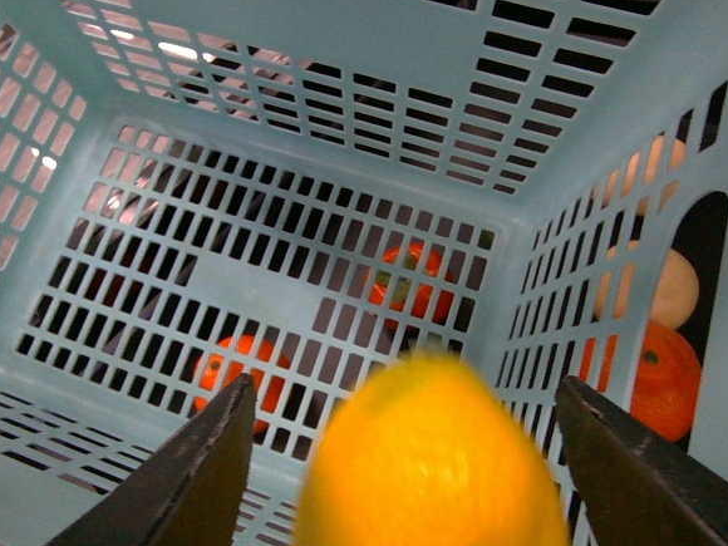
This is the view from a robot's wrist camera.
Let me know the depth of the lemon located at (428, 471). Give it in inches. 3.7 inches
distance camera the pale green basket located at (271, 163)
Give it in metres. 0.359 metres
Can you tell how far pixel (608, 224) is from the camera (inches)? 9.3 inches
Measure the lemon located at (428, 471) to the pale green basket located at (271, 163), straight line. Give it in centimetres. 29.9 centimetres
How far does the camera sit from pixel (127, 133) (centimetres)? 37.3 centimetres
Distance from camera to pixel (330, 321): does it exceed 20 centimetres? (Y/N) Y
